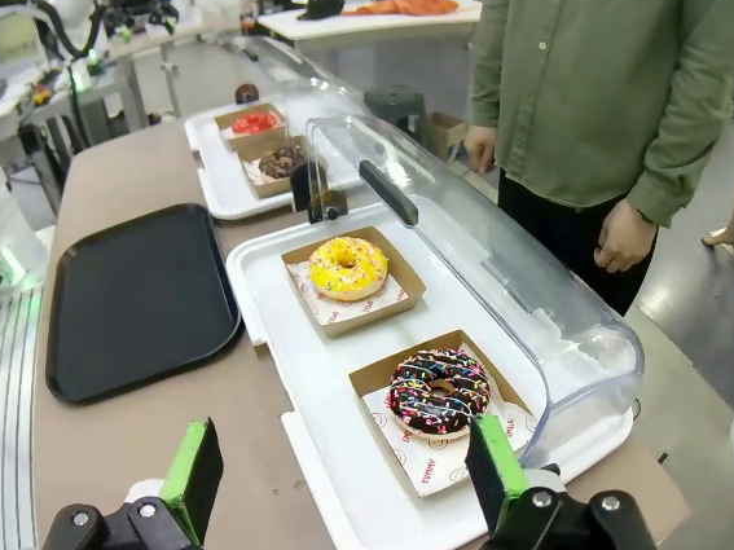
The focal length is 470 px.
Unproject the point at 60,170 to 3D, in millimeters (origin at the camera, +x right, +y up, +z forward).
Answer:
(-1280, 439, 1631)

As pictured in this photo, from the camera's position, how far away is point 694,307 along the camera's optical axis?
142.9cm

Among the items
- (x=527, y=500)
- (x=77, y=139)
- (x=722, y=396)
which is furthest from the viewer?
(x=77, y=139)

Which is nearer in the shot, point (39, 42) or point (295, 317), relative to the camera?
point (295, 317)

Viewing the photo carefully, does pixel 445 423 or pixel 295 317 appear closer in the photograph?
pixel 445 423

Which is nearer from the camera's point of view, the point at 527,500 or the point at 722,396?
the point at 527,500

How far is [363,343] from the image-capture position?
19.93 inches

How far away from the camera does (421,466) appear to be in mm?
392

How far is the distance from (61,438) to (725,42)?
0.92m

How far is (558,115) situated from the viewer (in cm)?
63.0

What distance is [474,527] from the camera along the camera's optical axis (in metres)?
0.33

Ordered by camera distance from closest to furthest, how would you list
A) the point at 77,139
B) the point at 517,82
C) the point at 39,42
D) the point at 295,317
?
the point at 295,317 < the point at 517,82 < the point at 77,139 < the point at 39,42

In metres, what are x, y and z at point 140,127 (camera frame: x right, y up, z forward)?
(-1.054, 0.687, 1.934)

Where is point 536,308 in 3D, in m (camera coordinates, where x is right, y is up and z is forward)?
(0.114, -0.023, 0.301)

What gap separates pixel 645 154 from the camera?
1.939 ft

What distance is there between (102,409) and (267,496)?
0.22 m

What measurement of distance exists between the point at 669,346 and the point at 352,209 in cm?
121.6

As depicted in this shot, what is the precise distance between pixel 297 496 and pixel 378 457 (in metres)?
0.08

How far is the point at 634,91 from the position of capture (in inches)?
20.82

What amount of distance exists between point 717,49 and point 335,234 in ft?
1.90

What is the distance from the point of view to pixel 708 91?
458 millimetres

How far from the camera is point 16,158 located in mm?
1645

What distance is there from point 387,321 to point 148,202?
0.51 metres
